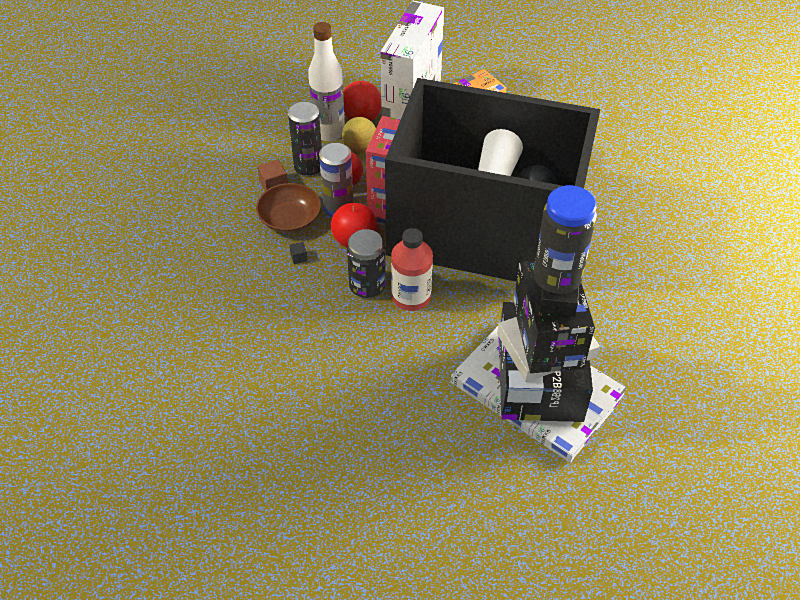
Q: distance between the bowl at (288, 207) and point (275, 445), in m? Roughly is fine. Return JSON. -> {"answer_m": 0.5}
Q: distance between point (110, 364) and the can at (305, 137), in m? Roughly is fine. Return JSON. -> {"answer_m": 0.5}
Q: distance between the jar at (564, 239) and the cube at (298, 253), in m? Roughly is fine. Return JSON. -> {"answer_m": 0.6}
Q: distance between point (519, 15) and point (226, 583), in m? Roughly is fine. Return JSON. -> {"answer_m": 1.3}
